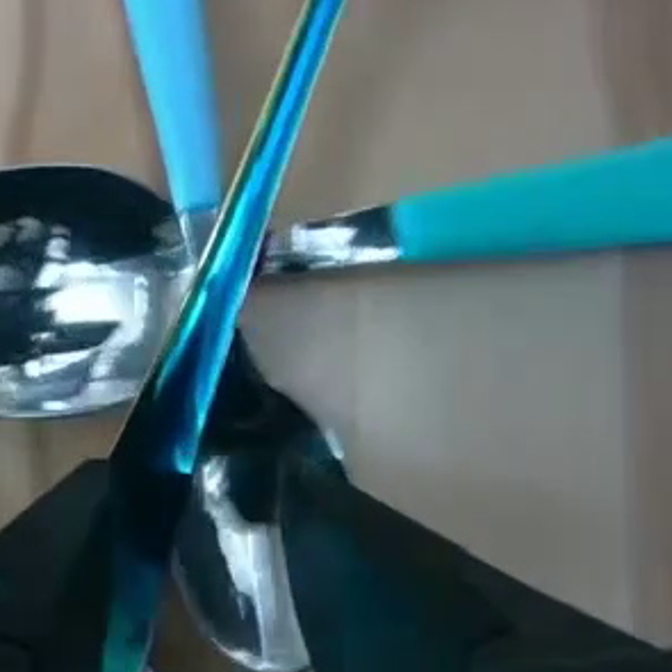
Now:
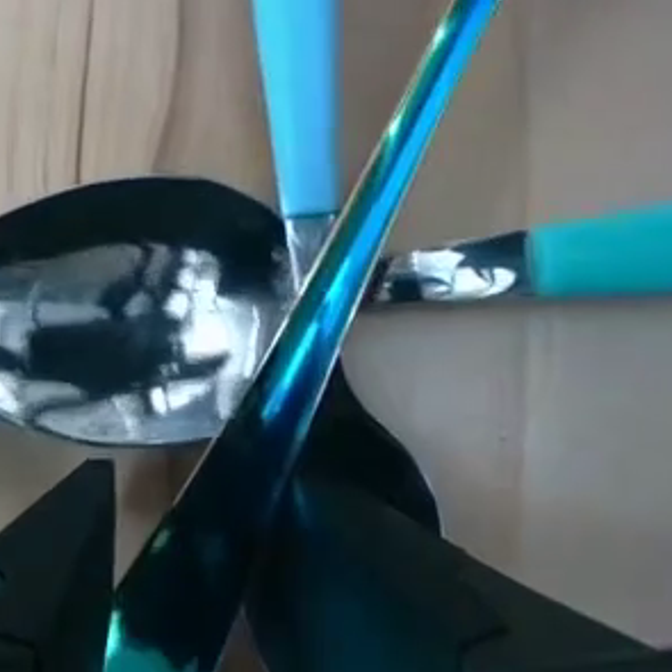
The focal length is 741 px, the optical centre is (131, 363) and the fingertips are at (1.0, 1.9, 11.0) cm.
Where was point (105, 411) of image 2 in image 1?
out of view
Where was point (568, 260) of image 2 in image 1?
[427, 230]
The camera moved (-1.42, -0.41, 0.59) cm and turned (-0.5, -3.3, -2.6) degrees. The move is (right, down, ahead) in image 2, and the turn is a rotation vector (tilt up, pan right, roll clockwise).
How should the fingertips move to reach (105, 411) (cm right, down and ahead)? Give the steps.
Same point in image 1: out of view, so can't triangulate
Depth by eye: about 9.4 cm
Right of the camera = (x - centre x) * depth / focal length = (105 - 131) * 9.4 / 741 = -0.3 cm
Down from the camera = (y - centre y) * depth / focal length = (411 - 363) * 9.4 / 741 = 0.6 cm
From the fingertips = (right, down, depth) - fingertips = (-0.3, 0.6, 9.4) - (1.0, 1.9, 11.0) = (-1.3, -1.3, -1.6) cm
Would the fingertips close on that exact spot? maybe
